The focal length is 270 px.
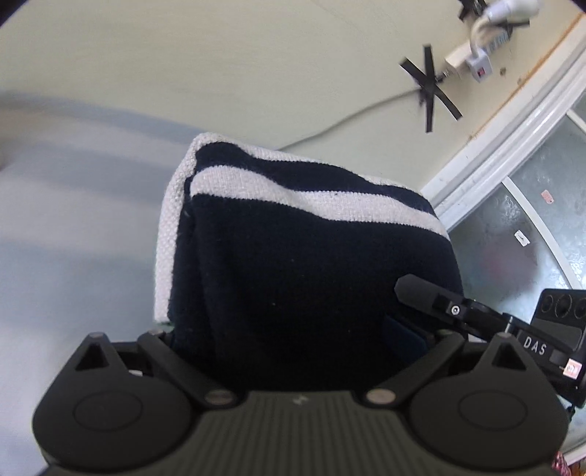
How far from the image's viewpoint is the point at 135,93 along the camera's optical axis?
0.269 m

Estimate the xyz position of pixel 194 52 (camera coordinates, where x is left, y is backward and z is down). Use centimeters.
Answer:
(13.3, -25.8, -25.4)

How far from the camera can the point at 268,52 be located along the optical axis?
0.292 meters

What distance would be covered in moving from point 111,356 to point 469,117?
0.707 metres

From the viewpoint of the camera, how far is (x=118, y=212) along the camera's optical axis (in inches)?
6.87

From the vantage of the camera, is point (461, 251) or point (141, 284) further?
point (461, 251)

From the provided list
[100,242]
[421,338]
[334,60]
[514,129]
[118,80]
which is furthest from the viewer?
[514,129]

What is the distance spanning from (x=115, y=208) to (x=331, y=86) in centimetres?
34.8

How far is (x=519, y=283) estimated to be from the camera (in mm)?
472

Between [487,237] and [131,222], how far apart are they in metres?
0.677

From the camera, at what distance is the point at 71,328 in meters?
0.109

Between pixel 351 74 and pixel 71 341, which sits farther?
pixel 351 74

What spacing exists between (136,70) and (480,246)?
0.743 m

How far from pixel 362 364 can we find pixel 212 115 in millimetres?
368

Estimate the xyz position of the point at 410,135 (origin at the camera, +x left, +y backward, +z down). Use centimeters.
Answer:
(-22.6, -49.1, -24.3)

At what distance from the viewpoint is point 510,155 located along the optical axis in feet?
1.566

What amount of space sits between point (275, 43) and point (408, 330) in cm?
36.5

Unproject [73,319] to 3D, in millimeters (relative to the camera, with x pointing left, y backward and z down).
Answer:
(128, -113, 37)

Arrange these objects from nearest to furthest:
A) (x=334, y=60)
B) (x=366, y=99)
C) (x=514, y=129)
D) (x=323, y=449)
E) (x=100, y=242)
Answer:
(x=323, y=449)
(x=100, y=242)
(x=334, y=60)
(x=366, y=99)
(x=514, y=129)

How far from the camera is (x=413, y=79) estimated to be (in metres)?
0.381

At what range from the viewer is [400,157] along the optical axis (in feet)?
1.768

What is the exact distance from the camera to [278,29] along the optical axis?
266 mm
